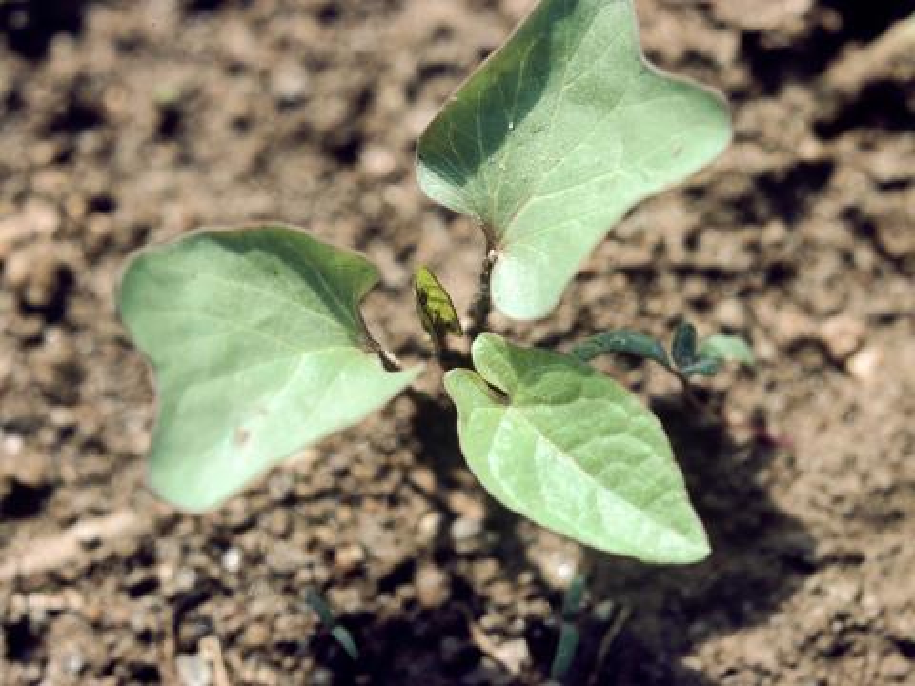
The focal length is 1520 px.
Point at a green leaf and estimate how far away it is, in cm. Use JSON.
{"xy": [248, 355], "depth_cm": 13.2}
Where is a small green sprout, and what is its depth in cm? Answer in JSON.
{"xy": [332, 624], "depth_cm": 15.5}
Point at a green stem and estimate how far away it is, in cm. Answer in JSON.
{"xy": [483, 294], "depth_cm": 14.8}
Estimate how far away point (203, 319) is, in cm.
13.1
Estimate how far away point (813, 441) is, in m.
0.16
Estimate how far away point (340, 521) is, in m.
0.16
